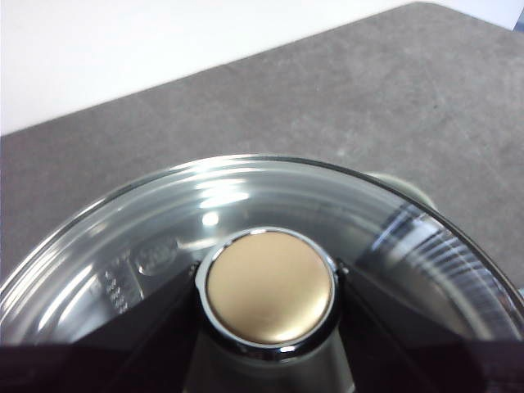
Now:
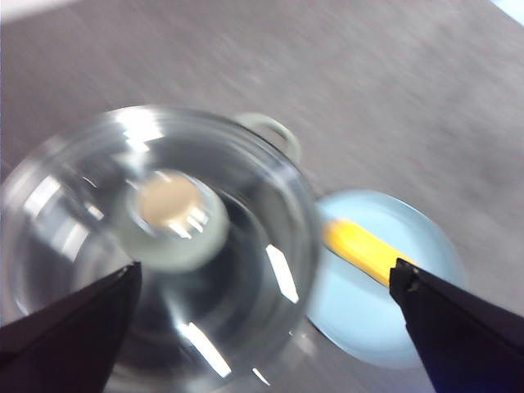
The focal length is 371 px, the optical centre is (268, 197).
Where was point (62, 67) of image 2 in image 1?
[129, 153]
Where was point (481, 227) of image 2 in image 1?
out of view
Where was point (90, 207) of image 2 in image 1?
hidden
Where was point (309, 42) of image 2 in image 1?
[398, 114]
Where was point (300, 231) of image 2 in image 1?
hidden
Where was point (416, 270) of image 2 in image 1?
on the gripper
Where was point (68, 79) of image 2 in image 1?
[134, 164]
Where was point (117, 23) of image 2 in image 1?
[189, 110]
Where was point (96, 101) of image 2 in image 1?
hidden
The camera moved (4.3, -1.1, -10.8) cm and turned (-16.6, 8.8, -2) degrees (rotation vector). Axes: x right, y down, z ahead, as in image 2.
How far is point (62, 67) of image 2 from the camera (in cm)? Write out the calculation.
Match in image 1: (129, 153)
Lens distortion: small
Corrected for the turn = (129, 153) rotated by (16.6, -8.8, 2) degrees = (47, 21)
Disparity in y = 21 − 67 = -46 px
Pixels from centre = 21 − 197 = -176 px
Depth = (focal length × move down − pixels from centre × move ahead) ÷ disparity = (371 × (-1.1) − (-176) × (-10.8)) ÷ (-46) = (-408.1 − 1900.8) ÷ (-46) = -2308.9 ÷ (-46) = 50.2 cm
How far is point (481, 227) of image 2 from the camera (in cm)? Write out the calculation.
Match in image 1: out of view, so can't triangulate
Estimated depth ≈ 49.9 cm
